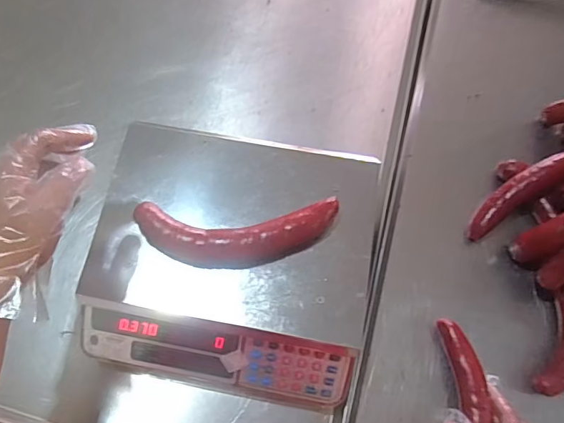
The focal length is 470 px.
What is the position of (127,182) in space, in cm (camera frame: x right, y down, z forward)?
(-20.3, -3.8, 60.3)

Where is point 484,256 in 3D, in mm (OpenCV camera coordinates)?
(300, 68, 738)

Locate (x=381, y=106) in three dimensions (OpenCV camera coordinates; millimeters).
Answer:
(159, -170, 797)

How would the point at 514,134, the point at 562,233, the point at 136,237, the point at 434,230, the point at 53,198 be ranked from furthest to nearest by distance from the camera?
the point at 514,134 > the point at 434,230 > the point at 562,233 > the point at 136,237 > the point at 53,198

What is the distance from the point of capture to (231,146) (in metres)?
0.619

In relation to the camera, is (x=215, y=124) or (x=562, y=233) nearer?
(x=562, y=233)

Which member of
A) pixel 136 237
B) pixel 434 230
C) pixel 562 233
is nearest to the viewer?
pixel 136 237

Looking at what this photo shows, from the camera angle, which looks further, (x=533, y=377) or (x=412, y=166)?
(x=412, y=166)

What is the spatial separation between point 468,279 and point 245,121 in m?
0.421

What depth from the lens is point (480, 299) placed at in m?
0.719

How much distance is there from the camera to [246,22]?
0.856m

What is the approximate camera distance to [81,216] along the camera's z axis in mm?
688

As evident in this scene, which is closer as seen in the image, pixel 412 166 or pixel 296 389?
pixel 296 389

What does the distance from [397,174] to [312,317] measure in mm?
300

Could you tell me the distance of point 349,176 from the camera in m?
0.630

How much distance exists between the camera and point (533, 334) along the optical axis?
70.2 centimetres

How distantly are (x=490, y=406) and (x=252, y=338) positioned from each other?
31.9 centimetres

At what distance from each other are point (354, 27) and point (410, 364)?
57.7 cm

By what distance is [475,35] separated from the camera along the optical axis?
0.875m

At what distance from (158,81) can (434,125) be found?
466 millimetres

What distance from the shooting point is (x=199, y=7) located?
0.864 m

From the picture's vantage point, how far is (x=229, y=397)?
61.8cm

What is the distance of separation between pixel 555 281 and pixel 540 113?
0.291 meters
